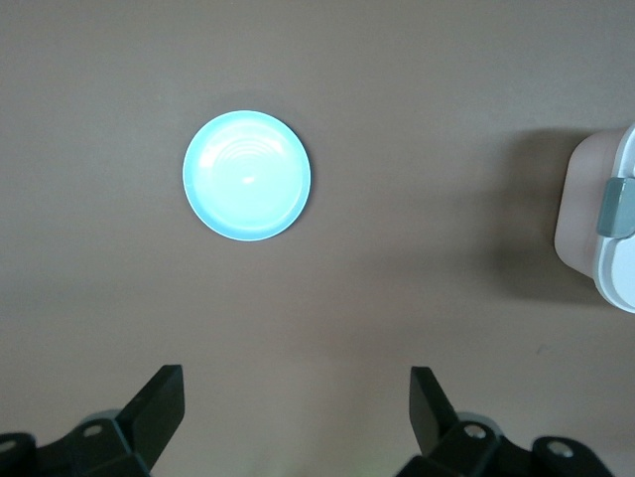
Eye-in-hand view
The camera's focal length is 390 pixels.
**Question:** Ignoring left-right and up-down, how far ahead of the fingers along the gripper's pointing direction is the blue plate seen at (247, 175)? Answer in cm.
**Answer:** 41.7 centimeters

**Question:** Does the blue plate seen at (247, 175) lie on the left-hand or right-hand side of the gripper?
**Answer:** left

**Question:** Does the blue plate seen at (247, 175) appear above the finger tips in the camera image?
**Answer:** yes

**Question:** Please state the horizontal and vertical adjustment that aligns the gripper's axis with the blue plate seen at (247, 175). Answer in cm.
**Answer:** 9.9 centimeters to the left, 12.6 centimeters up

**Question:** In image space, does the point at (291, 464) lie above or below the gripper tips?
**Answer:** below

